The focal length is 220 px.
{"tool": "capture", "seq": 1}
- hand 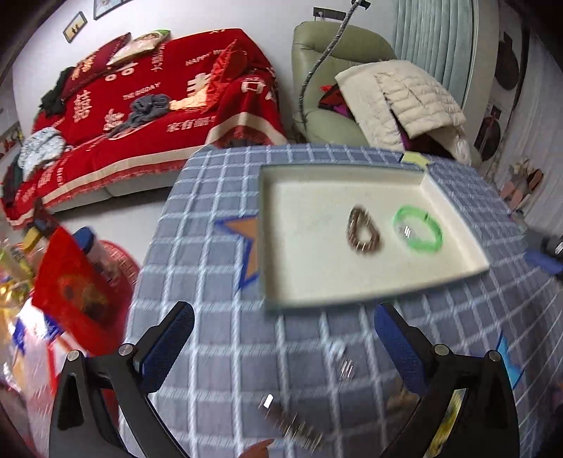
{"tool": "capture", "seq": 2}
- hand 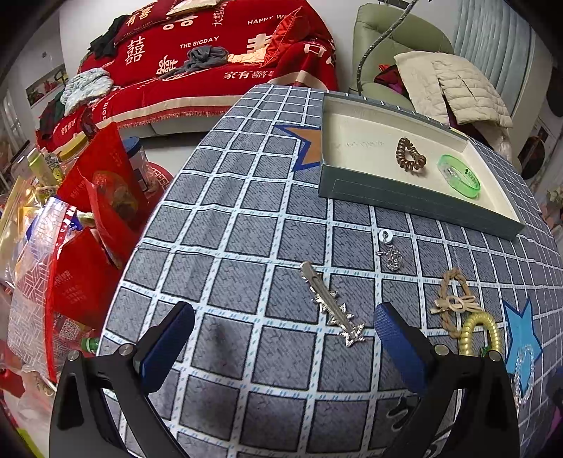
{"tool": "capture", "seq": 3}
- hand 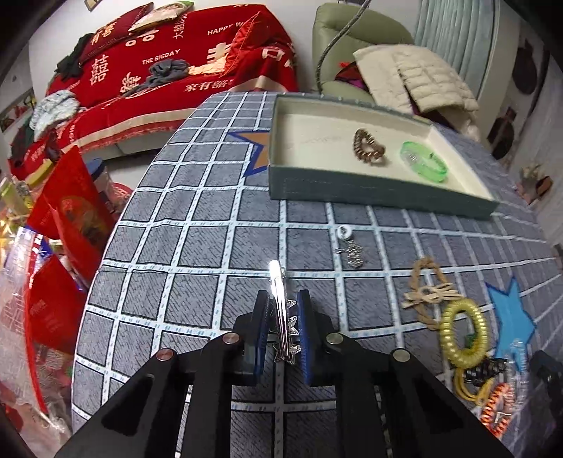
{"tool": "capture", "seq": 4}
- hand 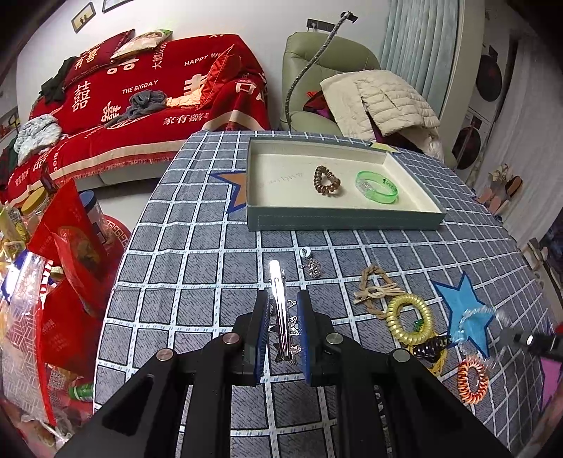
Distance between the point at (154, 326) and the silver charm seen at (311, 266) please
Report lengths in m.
Around 0.158 metres.
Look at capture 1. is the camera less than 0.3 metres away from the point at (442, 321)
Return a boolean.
True
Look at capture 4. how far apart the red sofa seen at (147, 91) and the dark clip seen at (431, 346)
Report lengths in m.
That's roughly 1.608 metres.
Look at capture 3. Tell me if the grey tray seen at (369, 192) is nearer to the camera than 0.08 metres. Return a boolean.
False
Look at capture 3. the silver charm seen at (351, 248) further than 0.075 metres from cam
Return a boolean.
True
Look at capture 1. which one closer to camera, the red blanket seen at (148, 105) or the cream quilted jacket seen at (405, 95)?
The cream quilted jacket is closer.
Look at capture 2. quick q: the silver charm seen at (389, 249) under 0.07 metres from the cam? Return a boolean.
False
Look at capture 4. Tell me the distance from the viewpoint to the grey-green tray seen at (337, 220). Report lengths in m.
Close to 0.244 metres.
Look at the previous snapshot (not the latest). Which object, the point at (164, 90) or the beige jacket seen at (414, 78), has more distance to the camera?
My answer is the point at (164, 90).
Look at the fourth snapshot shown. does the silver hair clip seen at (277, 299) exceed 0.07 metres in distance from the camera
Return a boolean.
True
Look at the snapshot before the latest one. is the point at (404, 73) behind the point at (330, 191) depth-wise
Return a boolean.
True
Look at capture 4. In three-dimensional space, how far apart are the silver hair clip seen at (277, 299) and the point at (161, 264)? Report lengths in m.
It comes to 0.139 metres.
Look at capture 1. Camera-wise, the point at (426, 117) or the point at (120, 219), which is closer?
It looks like the point at (426, 117) is nearer.
